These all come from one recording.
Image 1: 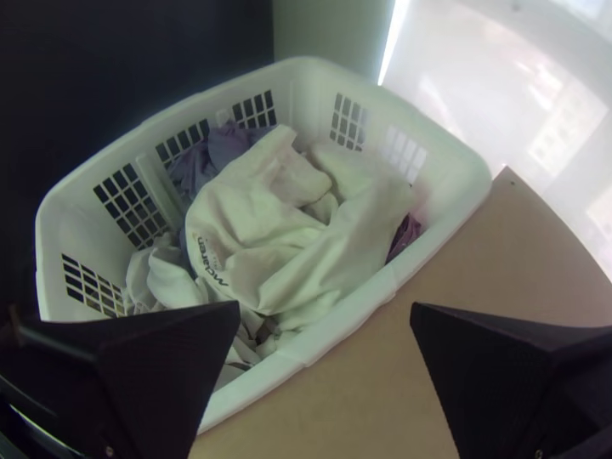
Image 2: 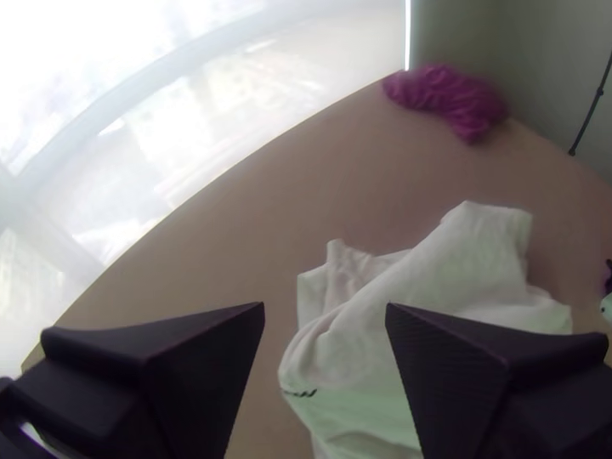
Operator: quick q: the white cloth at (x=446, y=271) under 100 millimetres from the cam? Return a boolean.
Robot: False
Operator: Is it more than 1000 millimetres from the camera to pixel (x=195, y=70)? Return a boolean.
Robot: False
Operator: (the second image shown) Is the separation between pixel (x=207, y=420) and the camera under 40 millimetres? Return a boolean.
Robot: False
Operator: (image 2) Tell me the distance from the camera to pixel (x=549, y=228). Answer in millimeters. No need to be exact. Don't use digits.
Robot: Three hundred fifty millimetres
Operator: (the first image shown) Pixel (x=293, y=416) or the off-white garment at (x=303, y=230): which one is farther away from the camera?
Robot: The off-white garment at (x=303, y=230)
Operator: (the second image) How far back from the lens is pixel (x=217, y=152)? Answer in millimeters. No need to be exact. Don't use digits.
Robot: Seven hundred fifty millimetres
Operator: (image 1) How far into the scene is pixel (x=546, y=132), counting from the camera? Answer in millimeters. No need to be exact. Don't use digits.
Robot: Four hundred twenty-two millimetres
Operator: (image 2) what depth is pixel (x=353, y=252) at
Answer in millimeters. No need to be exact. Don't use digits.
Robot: Three hundred eighty-nine millimetres
